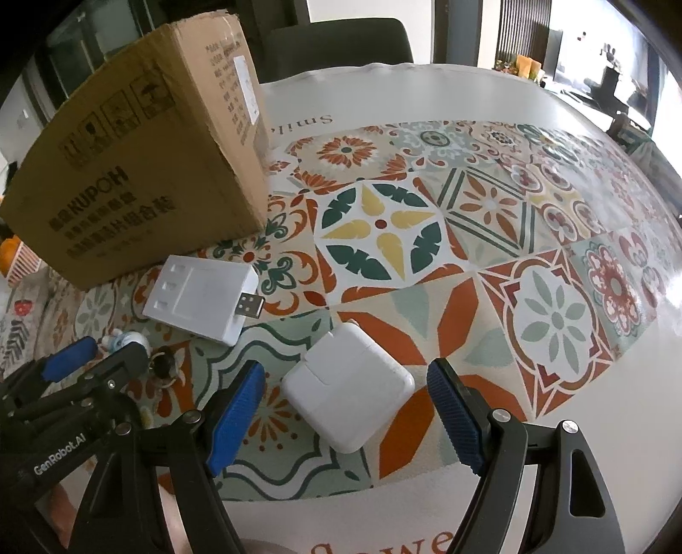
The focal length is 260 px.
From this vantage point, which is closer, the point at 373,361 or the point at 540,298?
the point at 373,361

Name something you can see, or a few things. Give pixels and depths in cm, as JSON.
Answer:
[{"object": "table", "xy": [426, 93], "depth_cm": 28.3}, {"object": "busy tile-pattern mat", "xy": [490, 255], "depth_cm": 15.2}, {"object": "square white charger", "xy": [350, 392], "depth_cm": 9.8}, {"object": "flat white USB hub", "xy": [198, 298], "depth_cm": 13.8}]

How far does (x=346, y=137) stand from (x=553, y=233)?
0.21 metres

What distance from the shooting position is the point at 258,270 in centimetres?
16.4

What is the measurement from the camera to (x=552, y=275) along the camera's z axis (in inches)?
5.55

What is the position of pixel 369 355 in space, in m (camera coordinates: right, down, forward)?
(0.010, 0.025, 0.103)

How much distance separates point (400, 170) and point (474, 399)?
0.18 metres

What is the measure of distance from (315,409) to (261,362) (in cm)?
5.3

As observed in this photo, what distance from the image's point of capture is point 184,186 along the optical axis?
0.398 feet

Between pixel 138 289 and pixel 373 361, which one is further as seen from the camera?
pixel 138 289

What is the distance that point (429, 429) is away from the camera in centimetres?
11.2

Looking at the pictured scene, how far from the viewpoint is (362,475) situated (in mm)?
105

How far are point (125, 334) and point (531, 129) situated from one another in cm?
47.9

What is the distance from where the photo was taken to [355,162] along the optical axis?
20.6 cm

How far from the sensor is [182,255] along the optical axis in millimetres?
176

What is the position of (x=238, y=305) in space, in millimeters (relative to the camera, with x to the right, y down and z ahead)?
(-58, 7, 135)

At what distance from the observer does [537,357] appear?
120 millimetres

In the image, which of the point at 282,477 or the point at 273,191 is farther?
the point at 273,191
